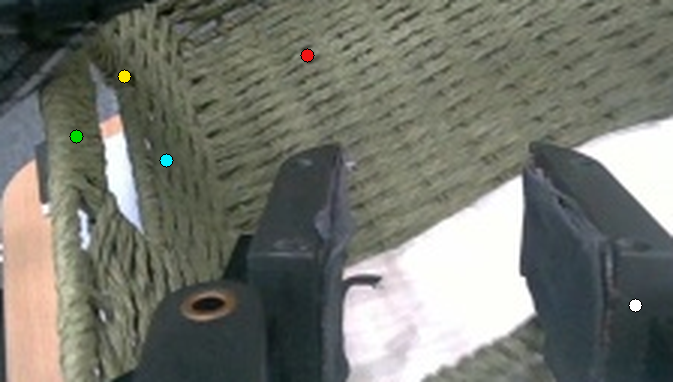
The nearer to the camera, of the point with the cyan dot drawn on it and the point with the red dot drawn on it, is the point with the cyan dot drawn on it.
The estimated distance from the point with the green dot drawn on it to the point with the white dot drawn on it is 14.8 centimeters.
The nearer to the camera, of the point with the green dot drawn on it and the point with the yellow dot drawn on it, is the point with the green dot drawn on it.
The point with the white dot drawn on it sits 7.1 centimeters from the camera.
